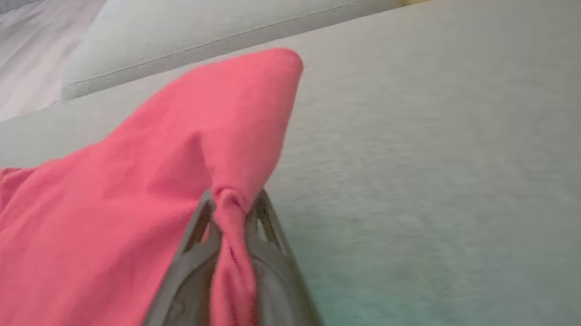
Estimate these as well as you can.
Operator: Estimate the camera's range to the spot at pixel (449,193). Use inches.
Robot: 7.3 in
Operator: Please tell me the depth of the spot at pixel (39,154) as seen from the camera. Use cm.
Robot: 26.4 cm
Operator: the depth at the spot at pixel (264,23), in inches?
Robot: 20.4 in
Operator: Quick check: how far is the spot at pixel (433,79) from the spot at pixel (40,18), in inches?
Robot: 122.6 in
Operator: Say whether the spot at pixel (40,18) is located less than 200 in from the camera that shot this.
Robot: yes
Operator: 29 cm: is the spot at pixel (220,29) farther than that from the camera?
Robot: yes
